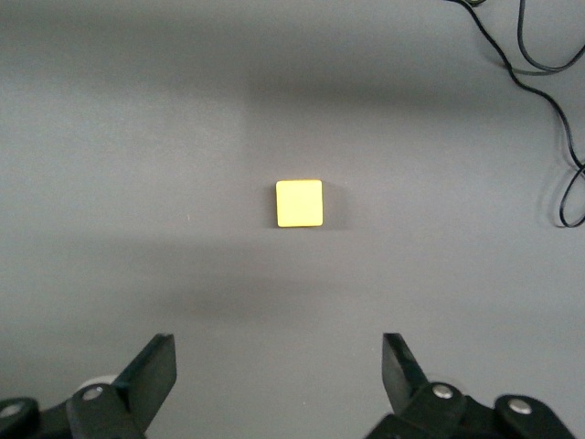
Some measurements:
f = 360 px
| width of the small bright yellow cube in scene | 4.9 cm |
| the small bright yellow cube camera distance | 38.7 cm |
